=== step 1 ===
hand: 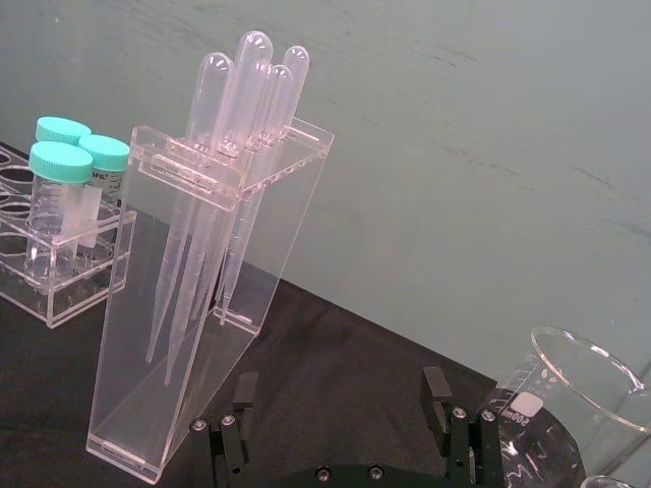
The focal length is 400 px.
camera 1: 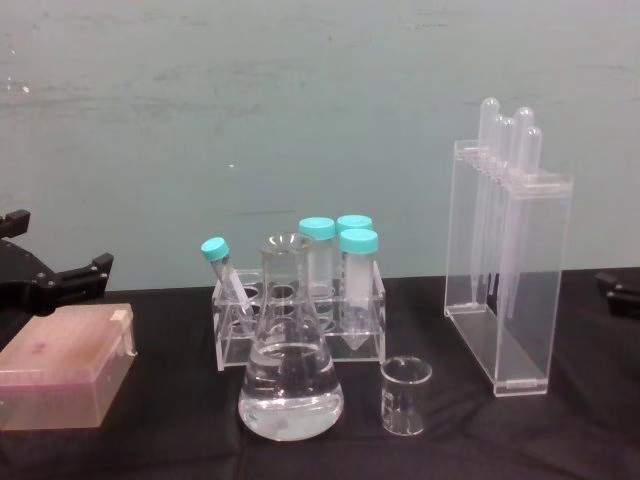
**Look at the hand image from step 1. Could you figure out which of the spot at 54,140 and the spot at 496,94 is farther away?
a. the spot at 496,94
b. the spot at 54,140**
a.

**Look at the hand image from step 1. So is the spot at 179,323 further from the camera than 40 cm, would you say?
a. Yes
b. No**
b.

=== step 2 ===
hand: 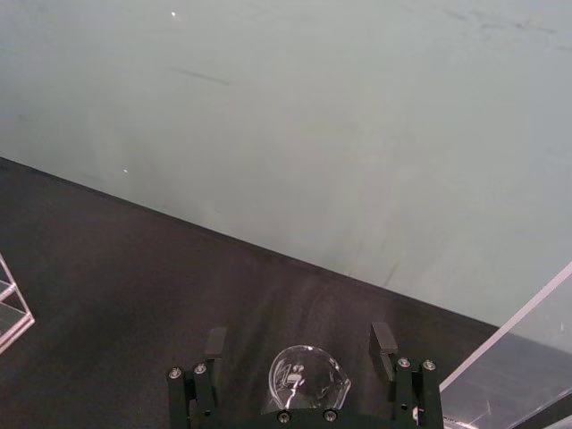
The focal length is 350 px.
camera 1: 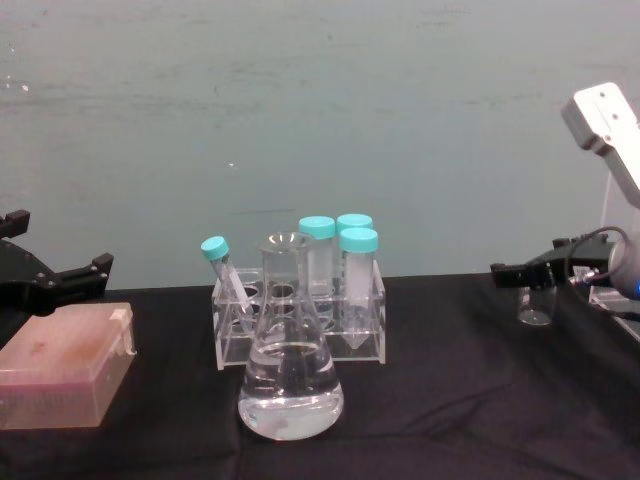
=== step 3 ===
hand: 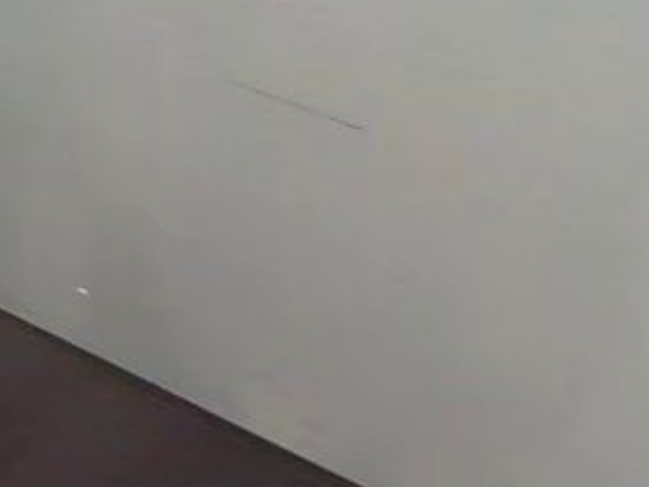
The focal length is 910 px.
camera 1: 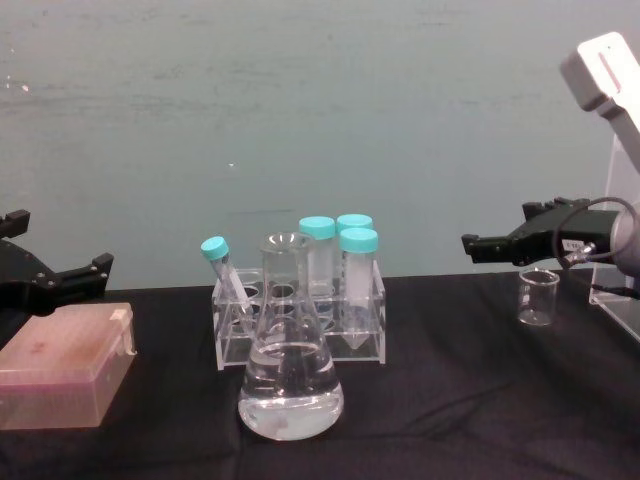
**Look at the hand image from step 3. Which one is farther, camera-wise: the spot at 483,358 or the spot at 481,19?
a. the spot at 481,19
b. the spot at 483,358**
b.

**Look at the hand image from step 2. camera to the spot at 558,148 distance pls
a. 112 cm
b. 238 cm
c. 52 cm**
c.

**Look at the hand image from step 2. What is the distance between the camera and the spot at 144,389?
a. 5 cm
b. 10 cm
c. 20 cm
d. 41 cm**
c.

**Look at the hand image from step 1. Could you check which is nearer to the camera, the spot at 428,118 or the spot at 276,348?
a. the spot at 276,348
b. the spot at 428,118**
a.

